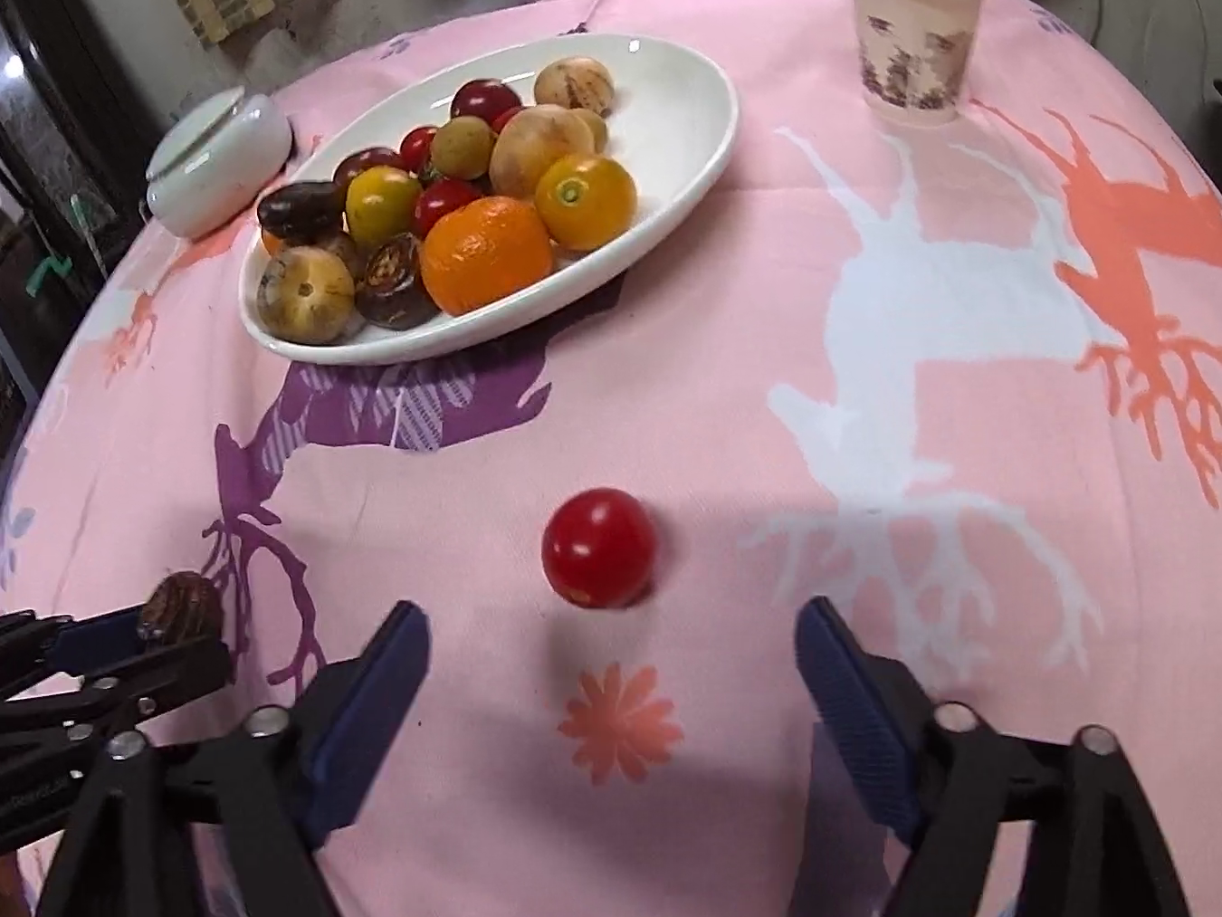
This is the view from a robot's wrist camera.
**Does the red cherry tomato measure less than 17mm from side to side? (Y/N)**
N

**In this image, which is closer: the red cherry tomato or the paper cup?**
The red cherry tomato

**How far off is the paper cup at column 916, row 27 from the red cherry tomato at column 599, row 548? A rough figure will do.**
About 255mm

